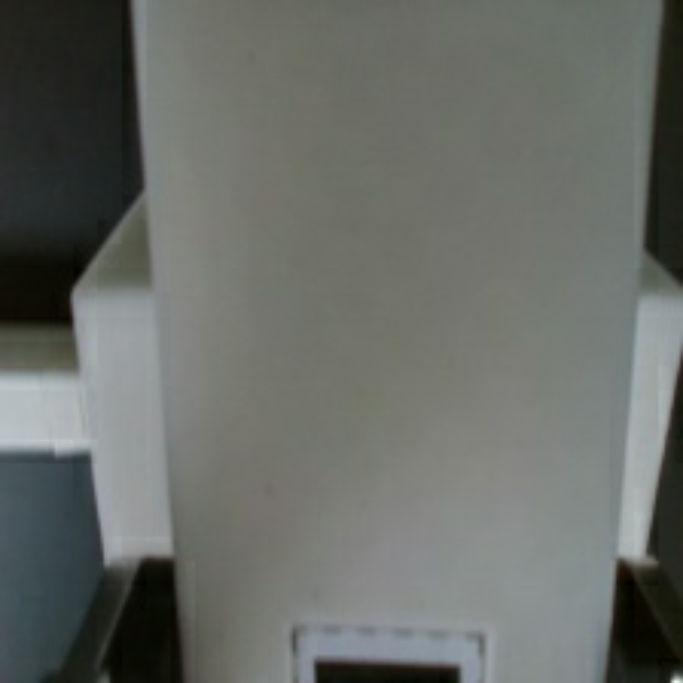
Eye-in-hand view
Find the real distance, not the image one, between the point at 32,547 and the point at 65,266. roughly 94 millimetres
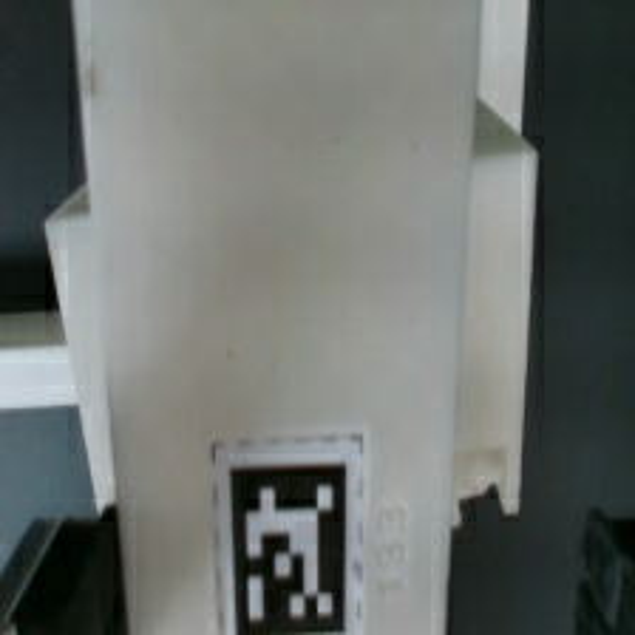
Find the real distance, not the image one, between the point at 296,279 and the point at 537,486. roughly 260 millimetres
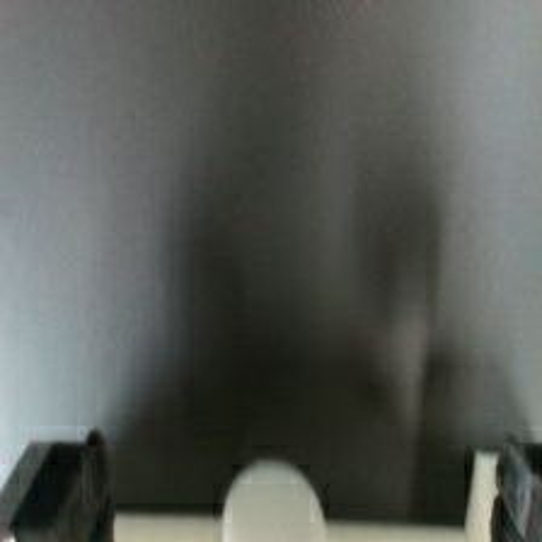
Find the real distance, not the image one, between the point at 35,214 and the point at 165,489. roughly 52 millimetres
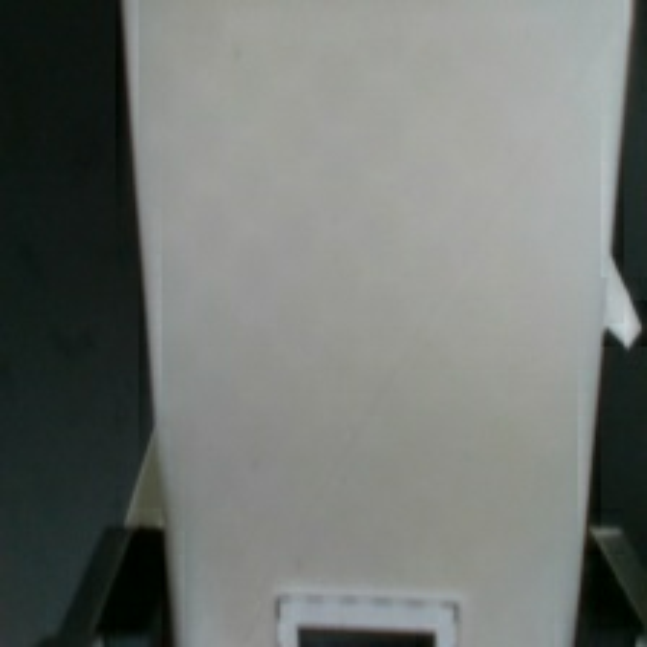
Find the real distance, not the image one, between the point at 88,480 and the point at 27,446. roughly 32 millimetres
